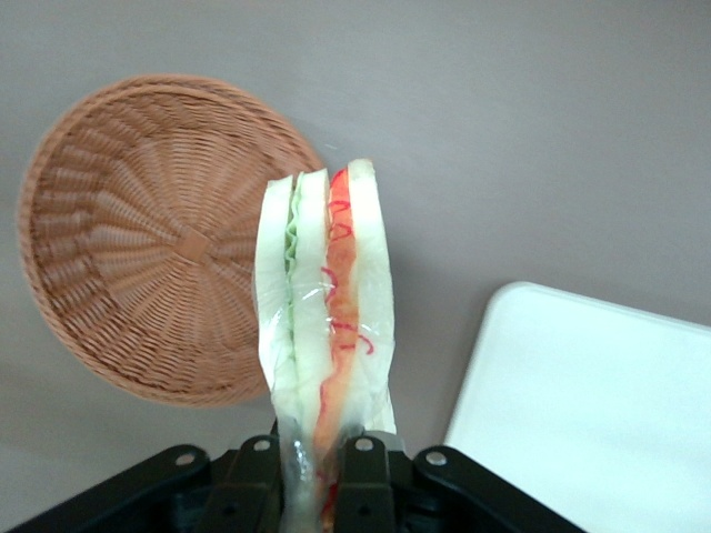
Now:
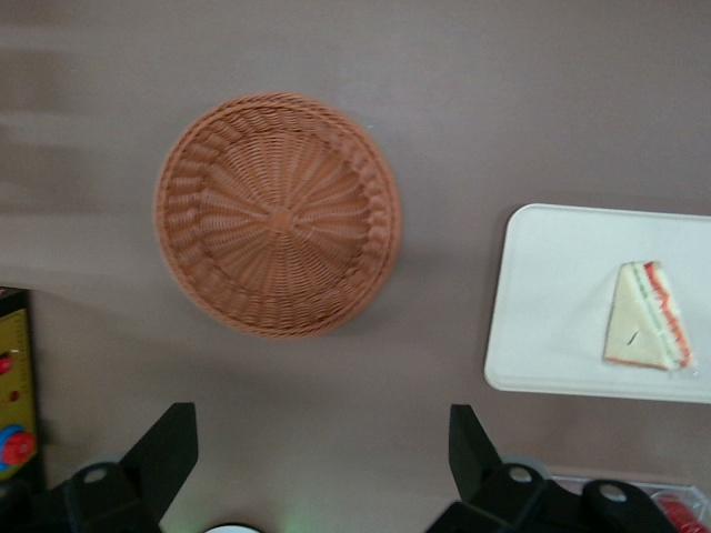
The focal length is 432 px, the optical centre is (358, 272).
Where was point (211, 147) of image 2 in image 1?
[114, 136]
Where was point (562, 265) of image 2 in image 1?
[554, 367]
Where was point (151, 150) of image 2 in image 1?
[43, 127]
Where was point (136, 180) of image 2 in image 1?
[17, 162]
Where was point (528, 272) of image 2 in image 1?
[508, 368]
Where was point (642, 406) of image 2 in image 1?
out of view
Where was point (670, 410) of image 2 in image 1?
out of view
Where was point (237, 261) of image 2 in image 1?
[131, 290]
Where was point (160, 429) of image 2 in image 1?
on the gripper
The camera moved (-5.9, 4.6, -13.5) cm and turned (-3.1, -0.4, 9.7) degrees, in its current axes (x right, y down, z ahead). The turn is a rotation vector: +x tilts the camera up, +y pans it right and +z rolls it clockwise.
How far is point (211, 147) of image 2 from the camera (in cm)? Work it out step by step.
Match in image 1: (114, 136)
Lens distortion: small
With the camera's turn undone = (114, 136) rotated by (3.1, 0.4, -9.7) degrees = (92, 154)
Disparity in x = 92 - 211 = -119 px
Pixels from centre = 92 - 358 = -266 px
Depth = (focal length · move right - pixels from centre · move ahead) / disparity = (432 · (-5.9) - (-266) · (-13.5)) / (-119) = (-2548.8 - 3591) / (-119) = -6139.8 / (-119) = 51.6 cm
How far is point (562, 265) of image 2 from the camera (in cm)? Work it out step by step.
Match in image 1: (554, 367)
Lens distortion: small
With the camera's turn undone = (554, 367) rotated by (3.1, 0.4, -9.7) degrees = (567, 309)
Disparity in y = 309 - 265 = 44 px
Pixels from centre = 309 - 272 = 37 px
Depth = (focal length · move down - pixels from centre · move ahead) / disparity = (432 · 4.6 - 37 · (-13.5)) / 44 = (1987.2 - (-499.5)) / 44 = 2486.7 / 44 = 56.5 cm
